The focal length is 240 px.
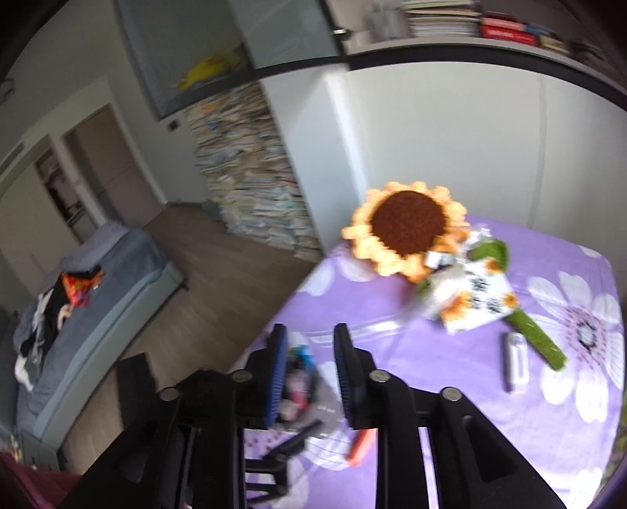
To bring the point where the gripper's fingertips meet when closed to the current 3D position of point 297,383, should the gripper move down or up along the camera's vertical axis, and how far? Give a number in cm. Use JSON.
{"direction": "down", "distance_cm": 4.0}

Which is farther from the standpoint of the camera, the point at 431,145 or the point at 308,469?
the point at 431,145

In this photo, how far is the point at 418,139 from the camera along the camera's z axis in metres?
0.526

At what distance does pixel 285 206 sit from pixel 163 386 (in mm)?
1074

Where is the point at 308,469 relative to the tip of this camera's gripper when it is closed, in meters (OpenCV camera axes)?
(-0.004, 0.183, 0.066)

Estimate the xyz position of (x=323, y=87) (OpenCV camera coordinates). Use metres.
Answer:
(0.030, -0.470, 0.503)

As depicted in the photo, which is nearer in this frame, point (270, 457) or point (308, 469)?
point (270, 457)

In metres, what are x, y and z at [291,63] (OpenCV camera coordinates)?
(-0.042, -0.420, 0.363)

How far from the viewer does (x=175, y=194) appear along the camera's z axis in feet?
9.143

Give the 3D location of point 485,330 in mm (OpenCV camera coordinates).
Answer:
(223, 81, 244)

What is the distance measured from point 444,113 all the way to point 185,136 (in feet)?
6.874

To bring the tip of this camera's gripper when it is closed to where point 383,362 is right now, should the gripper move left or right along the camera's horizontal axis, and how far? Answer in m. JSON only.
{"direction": "right", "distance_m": 0.085}

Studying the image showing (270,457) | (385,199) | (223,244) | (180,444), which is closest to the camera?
(180,444)

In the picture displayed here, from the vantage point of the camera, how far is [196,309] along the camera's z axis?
48.91 inches

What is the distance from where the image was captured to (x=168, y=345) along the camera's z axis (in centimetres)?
109.1

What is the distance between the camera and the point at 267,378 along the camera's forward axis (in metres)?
0.080

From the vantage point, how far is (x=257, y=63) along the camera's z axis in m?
0.320

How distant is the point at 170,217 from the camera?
2.665 meters

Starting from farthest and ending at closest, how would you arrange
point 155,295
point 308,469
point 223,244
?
point 223,244, point 155,295, point 308,469

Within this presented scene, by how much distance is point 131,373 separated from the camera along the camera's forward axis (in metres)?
0.109

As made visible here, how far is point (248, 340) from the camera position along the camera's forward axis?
1.003 metres

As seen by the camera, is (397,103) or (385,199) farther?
(397,103)

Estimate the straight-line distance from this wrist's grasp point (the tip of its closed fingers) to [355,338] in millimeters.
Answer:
192

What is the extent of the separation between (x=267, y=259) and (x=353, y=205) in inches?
29.35

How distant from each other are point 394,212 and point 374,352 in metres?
0.205

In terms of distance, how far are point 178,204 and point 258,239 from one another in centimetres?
219.7

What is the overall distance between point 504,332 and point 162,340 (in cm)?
144.6
